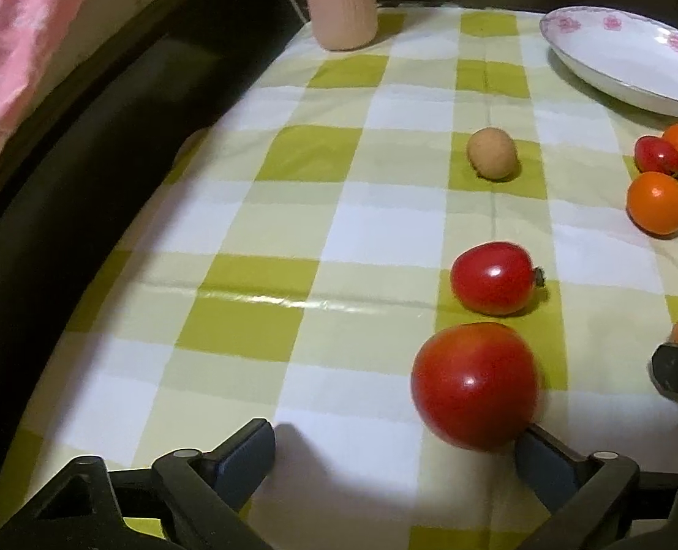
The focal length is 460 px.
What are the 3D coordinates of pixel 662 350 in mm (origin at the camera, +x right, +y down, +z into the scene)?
(120, 26, 139)

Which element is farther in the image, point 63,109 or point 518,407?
point 63,109

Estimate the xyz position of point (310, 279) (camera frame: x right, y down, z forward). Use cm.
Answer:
(-1.3, 0.2, 21.2)

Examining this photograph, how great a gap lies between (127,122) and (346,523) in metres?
0.297

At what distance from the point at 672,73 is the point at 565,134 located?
17.5cm

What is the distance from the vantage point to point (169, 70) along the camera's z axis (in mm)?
348

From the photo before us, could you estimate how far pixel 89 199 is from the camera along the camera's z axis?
25.8 cm

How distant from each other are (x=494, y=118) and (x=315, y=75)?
15.0 cm

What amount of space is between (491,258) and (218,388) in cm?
12.2

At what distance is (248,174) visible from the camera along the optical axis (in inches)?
10.70

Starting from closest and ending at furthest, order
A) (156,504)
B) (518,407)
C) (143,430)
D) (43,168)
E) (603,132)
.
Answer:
(156,504), (518,407), (143,430), (43,168), (603,132)

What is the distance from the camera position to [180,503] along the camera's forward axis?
7.7cm

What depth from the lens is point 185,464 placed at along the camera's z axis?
0.096 m

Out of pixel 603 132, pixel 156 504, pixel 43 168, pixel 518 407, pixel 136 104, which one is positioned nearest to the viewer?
pixel 156 504

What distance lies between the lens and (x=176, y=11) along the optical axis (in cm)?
35.6

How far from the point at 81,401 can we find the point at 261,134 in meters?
0.200

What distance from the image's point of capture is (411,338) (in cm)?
18.5

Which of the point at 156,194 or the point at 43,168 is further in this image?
the point at 156,194

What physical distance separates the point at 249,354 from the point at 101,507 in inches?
4.75

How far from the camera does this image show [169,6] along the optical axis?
13.48 inches

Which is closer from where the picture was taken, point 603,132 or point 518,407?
point 518,407

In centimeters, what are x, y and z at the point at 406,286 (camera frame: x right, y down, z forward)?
(3.0, 0.5, 20.2)

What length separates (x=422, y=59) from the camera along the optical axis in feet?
1.140
